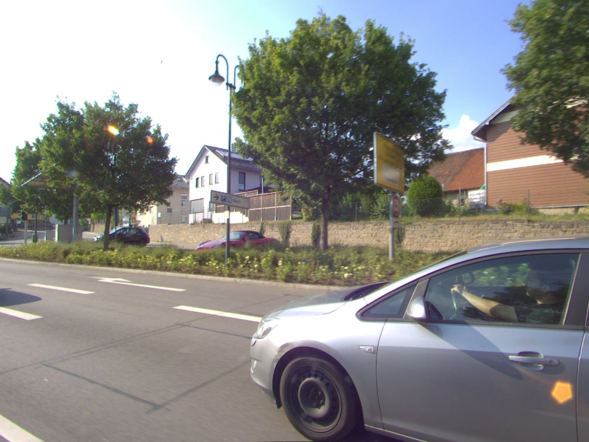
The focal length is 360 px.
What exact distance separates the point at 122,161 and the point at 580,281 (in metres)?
20.0

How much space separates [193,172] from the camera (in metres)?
51.0

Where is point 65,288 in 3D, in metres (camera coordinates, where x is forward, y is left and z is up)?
(9.48, 6.00, -1.71)

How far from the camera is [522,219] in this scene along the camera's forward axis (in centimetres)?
1665

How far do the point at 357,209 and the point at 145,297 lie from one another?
18.5 m

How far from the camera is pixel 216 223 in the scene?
3690 cm

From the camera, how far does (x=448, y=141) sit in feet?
38.3

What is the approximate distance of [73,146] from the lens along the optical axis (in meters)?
17.5

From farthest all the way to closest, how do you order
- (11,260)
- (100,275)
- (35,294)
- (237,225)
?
(237,225), (11,260), (100,275), (35,294)

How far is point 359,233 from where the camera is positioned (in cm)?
2271

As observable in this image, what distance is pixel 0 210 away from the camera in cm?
5646

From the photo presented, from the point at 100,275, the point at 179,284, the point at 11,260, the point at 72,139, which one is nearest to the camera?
the point at 179,284

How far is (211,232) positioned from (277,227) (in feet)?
34.5

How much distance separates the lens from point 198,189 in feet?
163

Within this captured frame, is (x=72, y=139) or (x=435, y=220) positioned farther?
(x=435, y=220)

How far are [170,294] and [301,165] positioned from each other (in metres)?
5.09

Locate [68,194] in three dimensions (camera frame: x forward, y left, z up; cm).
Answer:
(2458, 1529, 173)

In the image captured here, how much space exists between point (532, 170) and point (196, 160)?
132ft

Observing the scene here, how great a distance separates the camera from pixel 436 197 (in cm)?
2050

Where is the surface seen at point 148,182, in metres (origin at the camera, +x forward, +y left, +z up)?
(17.56, 7.07, 1.77)

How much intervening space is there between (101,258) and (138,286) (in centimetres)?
613

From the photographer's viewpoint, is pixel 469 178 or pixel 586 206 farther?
pixel 469 178
